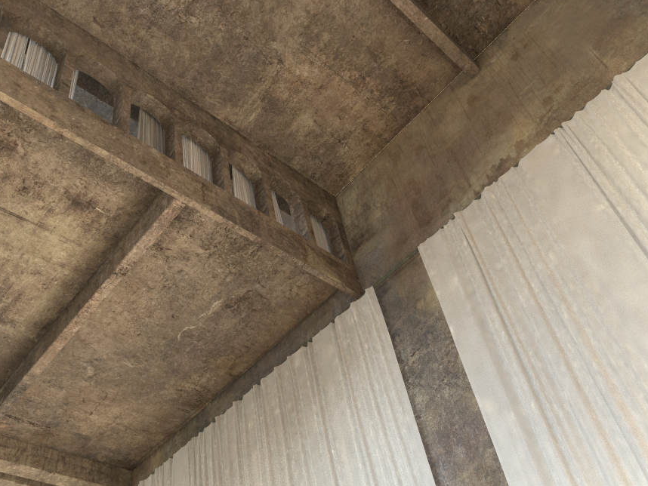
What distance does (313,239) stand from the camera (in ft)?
36.4

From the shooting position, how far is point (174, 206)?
30.3 feet

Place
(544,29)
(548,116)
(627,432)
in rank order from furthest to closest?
(544,29) > (548,116) > (627,432)

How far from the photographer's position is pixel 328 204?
12.6 m

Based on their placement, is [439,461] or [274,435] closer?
[439,461]

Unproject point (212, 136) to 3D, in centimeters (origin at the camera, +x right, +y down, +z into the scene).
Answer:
(-181, -170, 1097)

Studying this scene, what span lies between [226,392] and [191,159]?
478 cm

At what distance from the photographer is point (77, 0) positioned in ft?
32.8

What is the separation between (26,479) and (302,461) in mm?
6830

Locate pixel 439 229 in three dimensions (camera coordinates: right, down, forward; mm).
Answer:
(1743, -187, 10147)

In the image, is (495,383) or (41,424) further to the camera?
(41,424)

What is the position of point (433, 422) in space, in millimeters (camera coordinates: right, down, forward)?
(1478, 2411, 8734)

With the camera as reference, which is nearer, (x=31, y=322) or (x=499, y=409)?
(x=499, y=409)

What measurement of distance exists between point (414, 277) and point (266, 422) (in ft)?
11.8

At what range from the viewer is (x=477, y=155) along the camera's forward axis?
10.6m

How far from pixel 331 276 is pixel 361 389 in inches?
76.1

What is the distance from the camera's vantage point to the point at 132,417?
13.1 m

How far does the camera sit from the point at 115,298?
10894mm

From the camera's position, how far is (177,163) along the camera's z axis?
31.4 ft

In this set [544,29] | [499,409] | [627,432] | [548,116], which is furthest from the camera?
[544,29]

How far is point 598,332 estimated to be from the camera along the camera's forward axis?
24.4ft

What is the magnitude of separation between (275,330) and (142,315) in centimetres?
240

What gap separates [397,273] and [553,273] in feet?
9.54
